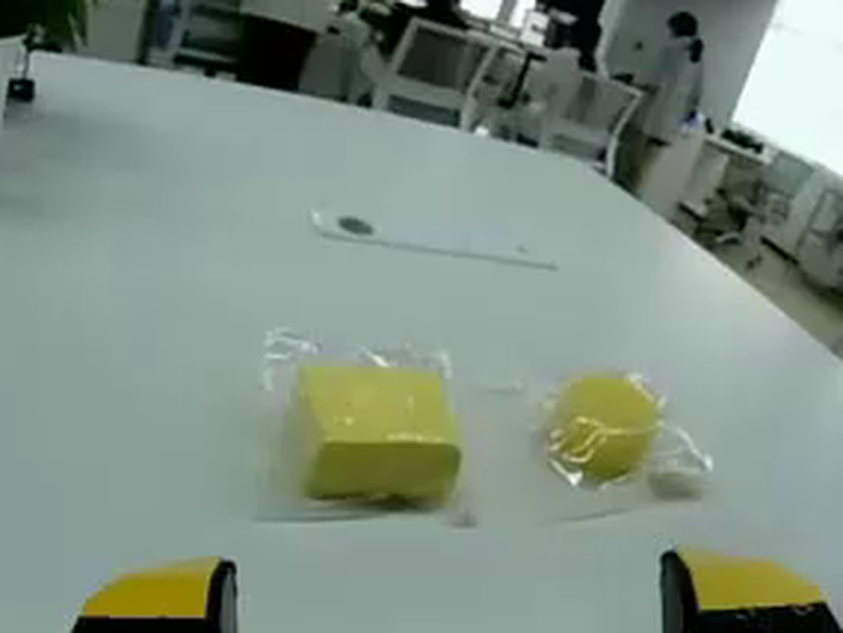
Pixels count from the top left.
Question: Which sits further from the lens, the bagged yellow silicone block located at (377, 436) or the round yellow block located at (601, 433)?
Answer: the round yellow block

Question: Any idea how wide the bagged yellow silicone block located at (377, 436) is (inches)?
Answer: roughly 3.5 in

